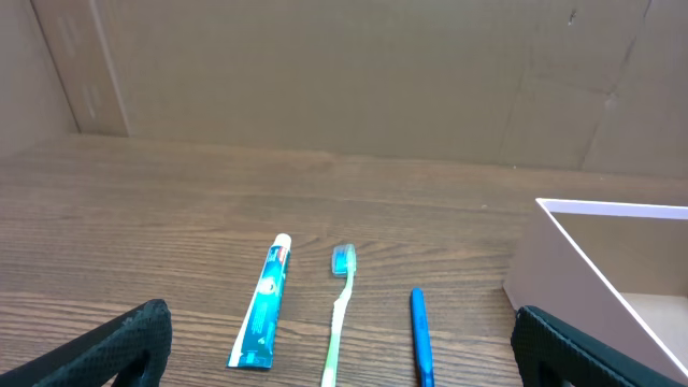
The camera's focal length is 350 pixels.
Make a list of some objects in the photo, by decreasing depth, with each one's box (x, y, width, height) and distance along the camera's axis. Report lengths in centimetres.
- green toothbrush: [321, 244, 35, 143]; 37.4 cm
- white box: [504, 199, 184, 185]; 33.5 cm
- blue pen: [411, 288, 23, 99]; 26.9 cm
- blue toothpaste tube: [227, 233, 64, 136]; 26.6 cm

